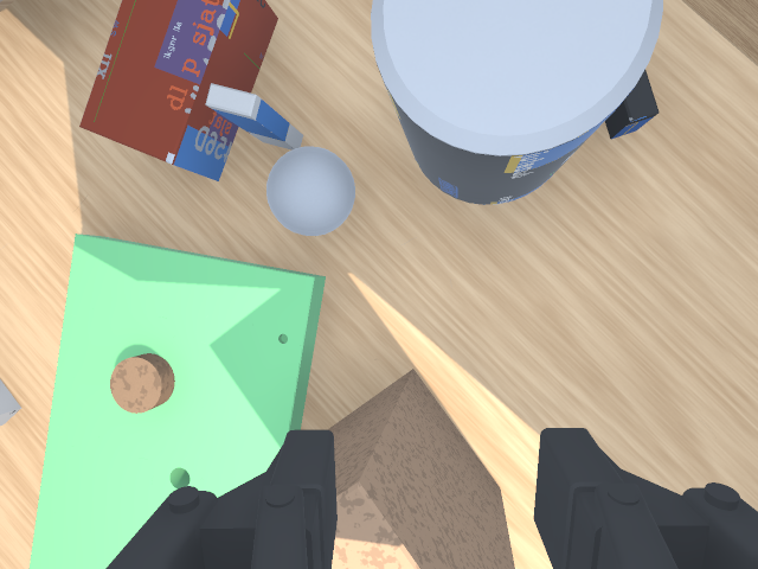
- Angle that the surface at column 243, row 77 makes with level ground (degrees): 90
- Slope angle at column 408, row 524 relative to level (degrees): 90
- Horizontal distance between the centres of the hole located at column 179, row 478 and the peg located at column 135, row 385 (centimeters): 4.9
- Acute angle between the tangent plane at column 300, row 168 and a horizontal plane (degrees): 20
